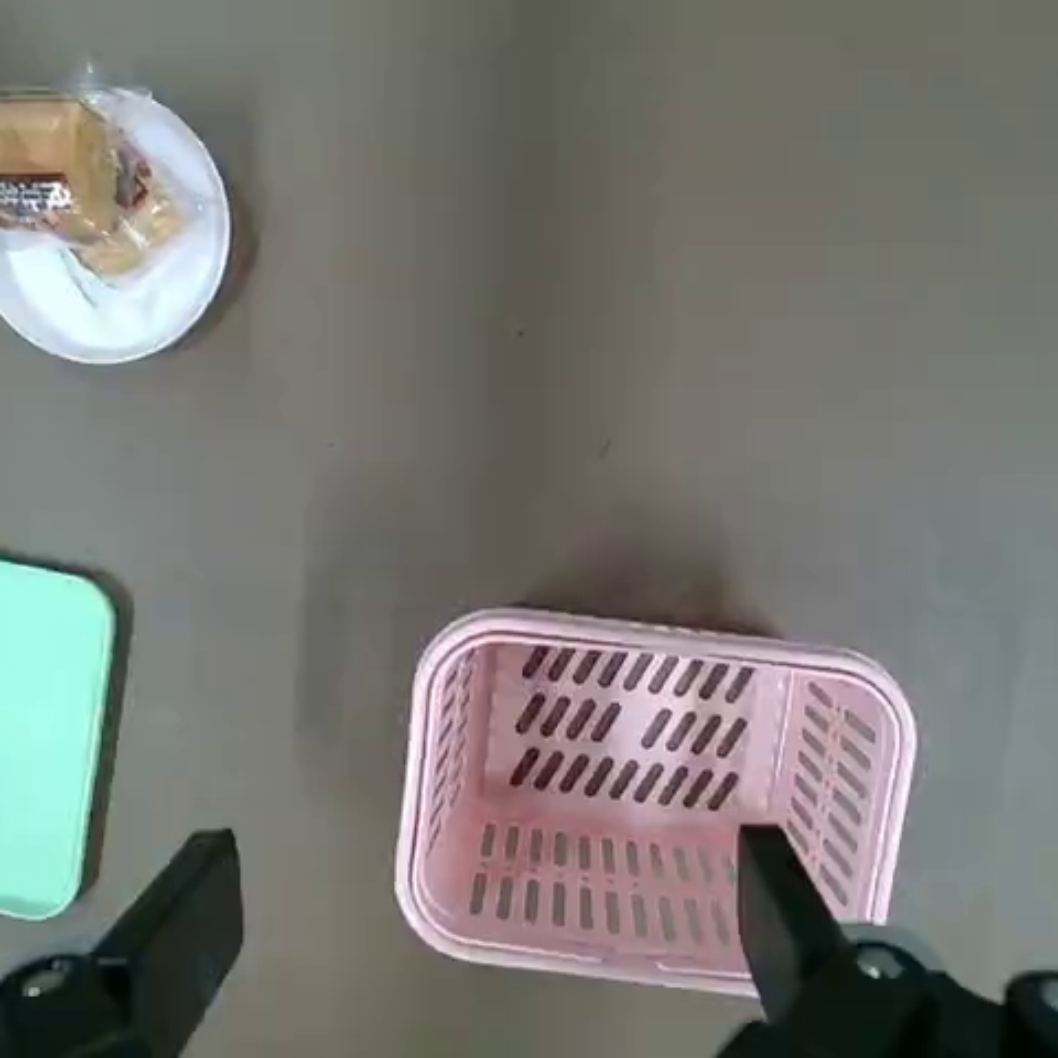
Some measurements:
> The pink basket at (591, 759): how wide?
27.5 centimeters
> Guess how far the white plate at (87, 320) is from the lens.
59.6 centimeters
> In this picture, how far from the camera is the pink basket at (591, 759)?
62.1 centimeters
